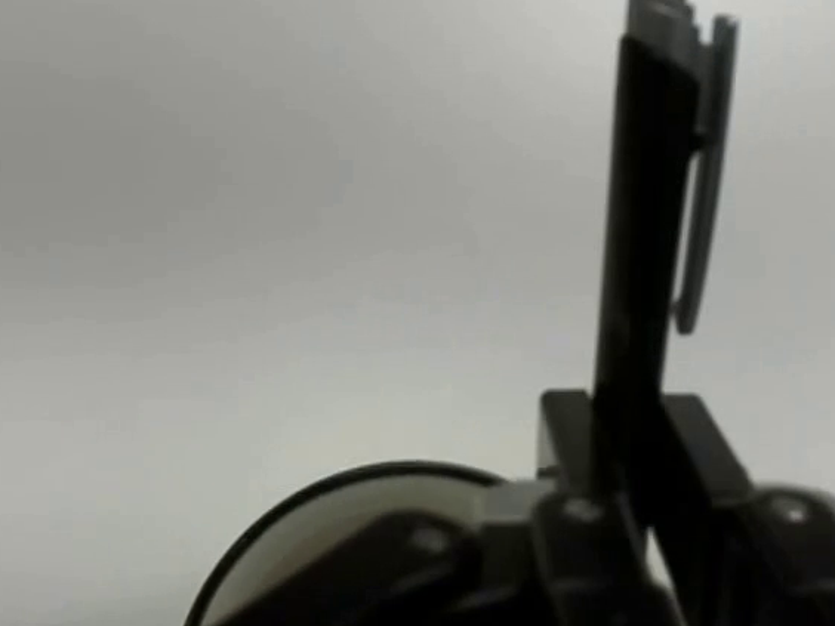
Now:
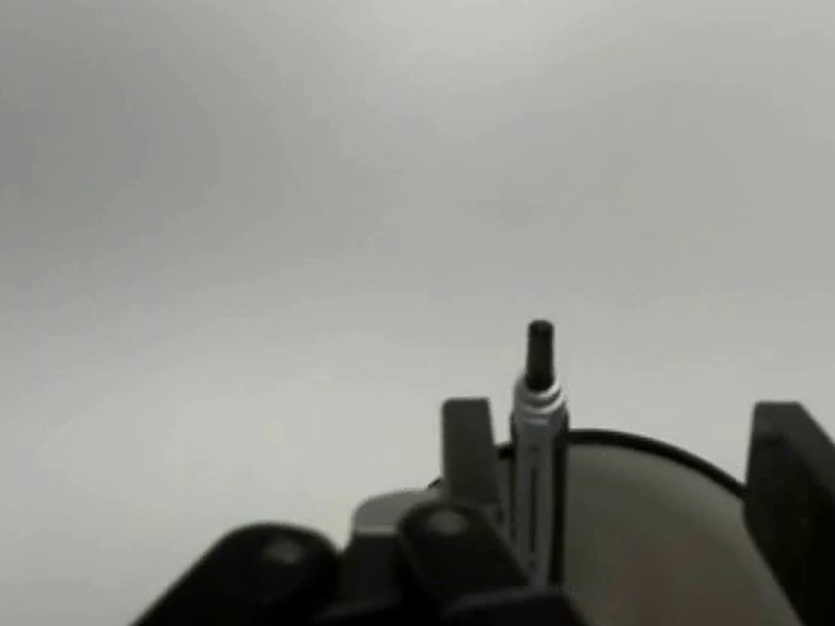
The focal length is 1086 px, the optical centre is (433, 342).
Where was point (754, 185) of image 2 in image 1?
[798, 272]
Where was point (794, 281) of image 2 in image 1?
[802, 377]
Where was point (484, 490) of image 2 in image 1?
on the gripper
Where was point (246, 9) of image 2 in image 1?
out of view
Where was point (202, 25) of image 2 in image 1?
out of view
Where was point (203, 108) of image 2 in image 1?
[296, 52]
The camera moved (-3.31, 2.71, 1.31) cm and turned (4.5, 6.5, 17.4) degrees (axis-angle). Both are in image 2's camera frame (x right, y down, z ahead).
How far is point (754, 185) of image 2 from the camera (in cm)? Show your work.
Match in image 1: (798, 272)
Lens distortion: small
Without the rotation = (798, 272) rotated by (-4.5, -6.5, -17.4) degrees = (642, 273)
Parallax in x = 642 - 754 = -112 px
Pixels from centre = 642 - 433 = 209 px
Depth = (focal length * move right - pixels from centre * move ahead) / parallax = (1086 * (-3.31) - 209 * 1.31) / (-112) = (-3594.66 - 273.79) / (-112) = -3868.45 / (-112) = 34.5 cm
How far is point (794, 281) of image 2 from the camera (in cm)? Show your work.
Match in image 1: (802, 377)
Lens distortion: small
Without the rotation = (802, 377) rotated by (-4.5, -6.5, -17.4) degrees = (678, 368)
Parallax in x = 678 - 794 = -116 px
Pixels from centre = 678 - 433 = 245 px
Depth = (focal length * move right - pixels from centre * move ahead) / parallax = (1086 * (-3.31) - 245 * 1.31) / (-116) = (-3594.66 - 320.95) / (-116) = -3915.61 / (-116) = 33.8 cm
